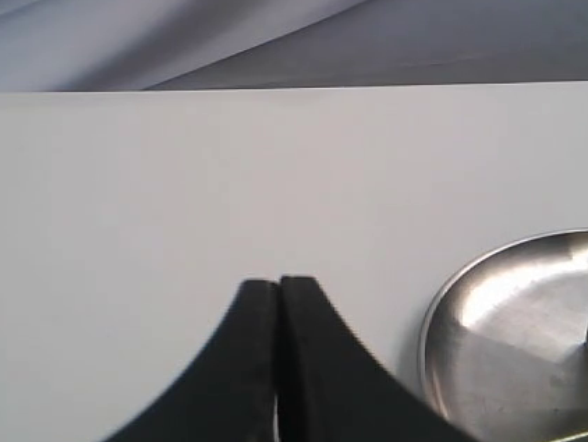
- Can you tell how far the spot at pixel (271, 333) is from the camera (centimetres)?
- 9.6 cm.
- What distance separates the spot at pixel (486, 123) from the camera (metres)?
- 0.574 m.
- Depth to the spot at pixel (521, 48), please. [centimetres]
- 93.7 cm.
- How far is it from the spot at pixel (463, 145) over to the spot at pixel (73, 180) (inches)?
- 12.2 in.
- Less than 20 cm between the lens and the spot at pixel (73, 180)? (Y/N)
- N.
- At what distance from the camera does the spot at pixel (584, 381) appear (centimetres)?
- 34.9 cm.
